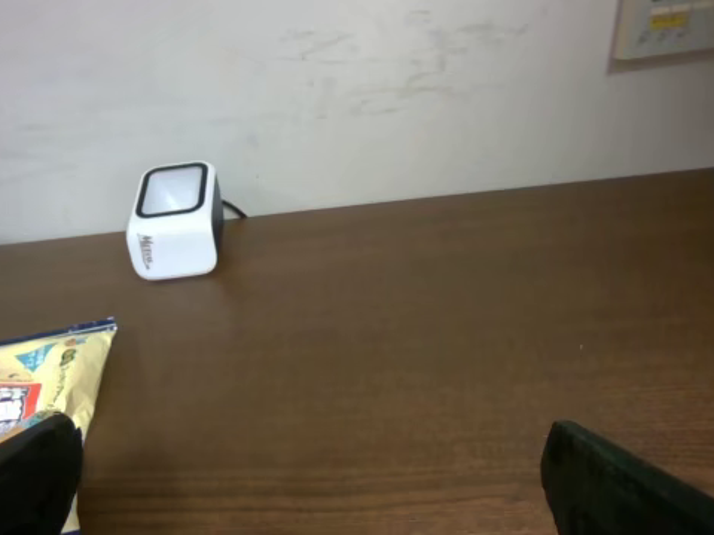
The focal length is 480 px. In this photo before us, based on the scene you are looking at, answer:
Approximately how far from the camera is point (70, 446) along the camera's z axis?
0.087 metres

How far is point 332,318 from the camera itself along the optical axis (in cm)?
42.0

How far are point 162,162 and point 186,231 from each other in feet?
0.529

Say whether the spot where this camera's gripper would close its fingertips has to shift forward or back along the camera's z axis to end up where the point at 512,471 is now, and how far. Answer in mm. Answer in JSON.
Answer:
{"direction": "forward", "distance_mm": 188}

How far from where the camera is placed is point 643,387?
1.095 feet

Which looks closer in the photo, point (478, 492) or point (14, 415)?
point (478, 492)

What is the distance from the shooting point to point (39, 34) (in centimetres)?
50.2

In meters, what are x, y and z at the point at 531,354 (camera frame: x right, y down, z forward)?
(0.126, 0.064, 0.366)

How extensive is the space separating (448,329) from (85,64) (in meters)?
0.493

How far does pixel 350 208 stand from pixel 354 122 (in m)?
0.107

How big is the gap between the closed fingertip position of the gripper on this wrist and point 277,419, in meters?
0.243

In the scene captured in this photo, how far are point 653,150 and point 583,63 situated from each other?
0.153m

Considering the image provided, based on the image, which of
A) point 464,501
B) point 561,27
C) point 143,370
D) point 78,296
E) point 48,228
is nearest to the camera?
point 464,501

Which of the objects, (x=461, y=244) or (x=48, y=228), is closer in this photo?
(x=461, y=244)

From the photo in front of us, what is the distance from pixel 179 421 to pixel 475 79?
48.2 centimetres

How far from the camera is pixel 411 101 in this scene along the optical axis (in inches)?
22.69

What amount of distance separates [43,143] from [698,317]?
695mm

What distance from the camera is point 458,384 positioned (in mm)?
344

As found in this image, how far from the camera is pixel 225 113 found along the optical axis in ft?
1.850

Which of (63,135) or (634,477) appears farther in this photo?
(63,135)

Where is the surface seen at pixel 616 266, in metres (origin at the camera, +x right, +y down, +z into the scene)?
(0.234, -0.001, 0.462)

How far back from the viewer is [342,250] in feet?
1.735

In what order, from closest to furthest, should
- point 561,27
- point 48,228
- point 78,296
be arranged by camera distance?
point 78,296, point 561,27, point 48,228

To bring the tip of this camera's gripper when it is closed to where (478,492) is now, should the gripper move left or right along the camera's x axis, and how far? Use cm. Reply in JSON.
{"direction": "right", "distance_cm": 7.5}

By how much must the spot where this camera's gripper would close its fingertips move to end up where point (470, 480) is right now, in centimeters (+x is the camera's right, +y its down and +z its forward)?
(7.3, 8.6, 18.4)

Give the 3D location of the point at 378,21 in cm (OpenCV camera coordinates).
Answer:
(2.2, -26.9, 53.0)

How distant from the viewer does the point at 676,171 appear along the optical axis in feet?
2.120
